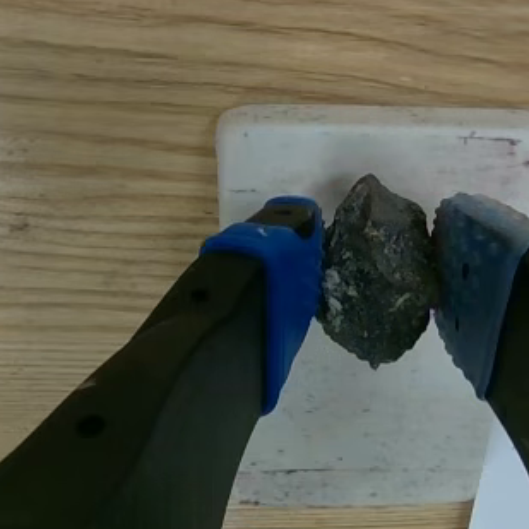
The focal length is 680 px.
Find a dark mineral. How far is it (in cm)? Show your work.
Pixel: (377, 249)
Edge pixels: (334, 339), (420, 209)
Span in the image = sqrt((420 - 334)^2 + (339 - 209)^2) = 156 px
Actual span ≈ 3.1 cm
Distance from the camera = focal length * actual span / span in the image = 680 * 3.1 / 156 = 13.5 cm
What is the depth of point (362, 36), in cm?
12.2
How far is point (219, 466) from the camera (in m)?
0.102
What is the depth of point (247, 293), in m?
0.104
